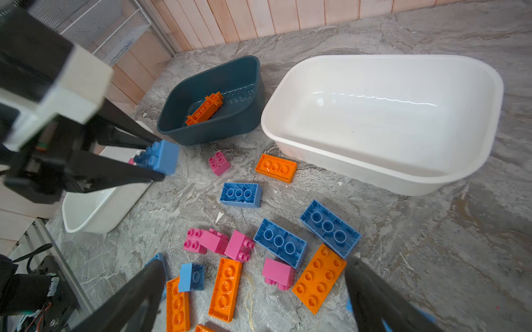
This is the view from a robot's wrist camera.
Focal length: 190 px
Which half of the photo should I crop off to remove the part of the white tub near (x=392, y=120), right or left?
right
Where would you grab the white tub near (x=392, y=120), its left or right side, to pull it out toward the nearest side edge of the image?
right
